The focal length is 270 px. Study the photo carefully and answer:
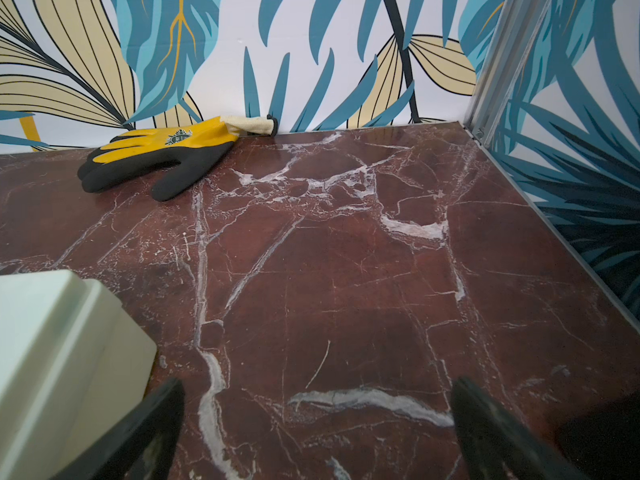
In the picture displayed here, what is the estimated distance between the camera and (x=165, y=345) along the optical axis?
200 millimetres

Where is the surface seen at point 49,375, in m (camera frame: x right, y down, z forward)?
(-0.114, 0.053, 0.111)

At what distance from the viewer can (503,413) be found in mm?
72

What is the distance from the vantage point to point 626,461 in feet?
0.406

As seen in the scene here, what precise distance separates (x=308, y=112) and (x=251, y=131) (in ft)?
0.333

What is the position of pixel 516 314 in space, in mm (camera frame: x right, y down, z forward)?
(151, 54, 211)

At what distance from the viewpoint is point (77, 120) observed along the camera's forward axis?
389 mm

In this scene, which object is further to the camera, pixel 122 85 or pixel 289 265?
pixel 122 85

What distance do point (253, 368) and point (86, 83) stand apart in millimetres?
429

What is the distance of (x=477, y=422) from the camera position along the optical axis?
79 millimetres

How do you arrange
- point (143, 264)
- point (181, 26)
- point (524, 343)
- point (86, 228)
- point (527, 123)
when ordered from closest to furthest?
point (524, 343)
point (143, 264)
point (86, 228)
point (181, 26)
point (527, 123)

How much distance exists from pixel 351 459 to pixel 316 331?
7.5 cm

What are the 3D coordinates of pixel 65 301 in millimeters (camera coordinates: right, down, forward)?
(-120, 27, 125)

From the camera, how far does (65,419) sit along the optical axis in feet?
0.383

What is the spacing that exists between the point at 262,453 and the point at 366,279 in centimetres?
13.6

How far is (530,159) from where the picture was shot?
1.186ft

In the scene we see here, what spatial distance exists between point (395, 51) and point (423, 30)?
0.041m

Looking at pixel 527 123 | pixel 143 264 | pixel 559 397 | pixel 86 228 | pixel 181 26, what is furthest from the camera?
pixel 527 123

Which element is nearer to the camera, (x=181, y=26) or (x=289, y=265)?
(x=289, y=265)

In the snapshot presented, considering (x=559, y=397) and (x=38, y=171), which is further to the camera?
(x=38, y=171)

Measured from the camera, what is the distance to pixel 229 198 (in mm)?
303

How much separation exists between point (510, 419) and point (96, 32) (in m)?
0.501

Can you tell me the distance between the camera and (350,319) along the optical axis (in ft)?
0.692
